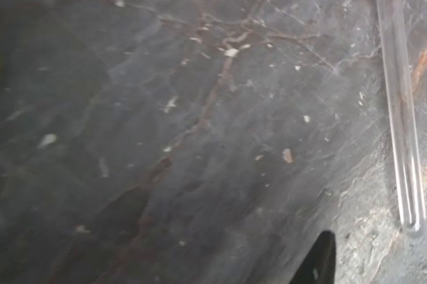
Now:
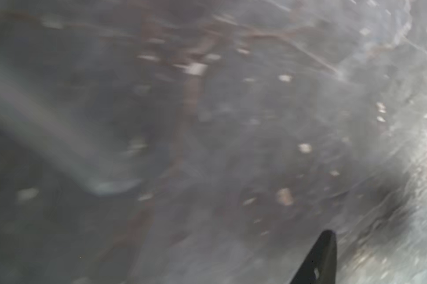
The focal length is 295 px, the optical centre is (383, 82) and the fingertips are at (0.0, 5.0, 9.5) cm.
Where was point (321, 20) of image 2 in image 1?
[325, 34]
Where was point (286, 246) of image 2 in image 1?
[283, 198]
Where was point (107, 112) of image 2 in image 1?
[151, 75]
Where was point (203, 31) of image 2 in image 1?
[242, 28]
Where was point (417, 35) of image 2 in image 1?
[385, 52]
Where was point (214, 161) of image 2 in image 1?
[234, 122]
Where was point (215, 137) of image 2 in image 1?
[238, 104]
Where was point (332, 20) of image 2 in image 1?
[332, 35]
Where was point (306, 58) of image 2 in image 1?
[314, 56]
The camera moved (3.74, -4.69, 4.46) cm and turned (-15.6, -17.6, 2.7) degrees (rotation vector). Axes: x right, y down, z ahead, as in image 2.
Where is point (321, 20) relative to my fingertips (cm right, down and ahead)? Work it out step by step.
In image 1: (325, 34)
Lens distortion: small
With the camera's turn undone = (325, 34) rotated by (15.6, 17.6, -2.7) degrees = (412, -53)
Disparity in x = 412 - 321 = 91 px
Pixels from centre = 412 - 383 = 29 px
Depth = (focal length * move right - pixels from centre * move ahead) / disparity = (295 * 3.74 - 29 * 4.46) / 91 = (1103.3 - 129.34) / 91 = 973.96 / 91 = 10.7 cm
Right of the camera ~ -2.3 cm
Down from the camera ~ -2.1 cm
Offset = (right, down, depth) - fingertips = (-2.3, -2.1, 10.7) - (0.0, 5.0, 9.5) = (-2.3, -7.1, 1.2) cm
Between the fingers? no
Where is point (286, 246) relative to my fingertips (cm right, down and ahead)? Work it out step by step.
In image 1: (283, 198)
Lens distortion: small
With the camera's turn undone = (283, 198) rotated by (15.6, 17.6, -2.7) degrees = (384, 110)
Disparity in y = 110 - 246 = -136 px
Pixels from centre = 110 - 82 = 28 px
Depth = (focal length * move down - pixels from centre * move ahead) / disparity = (295 * (-4.69) - 28 * 4.46) / (-136) = (-1383.55 - 124.88) / (-136) = -1508.43 / (-136) = 11.1 cm
Right of the camera ~ -3.7 cm
Down from the camera ~ 5.9 cm
Offset = (right, down, depth) - fingertips = (-3.7, 5.9, 11.1) - (0.0, 5.0, 9.5) = (-3.7, 0.9, 1.6) cm
Between the fingers? maybe
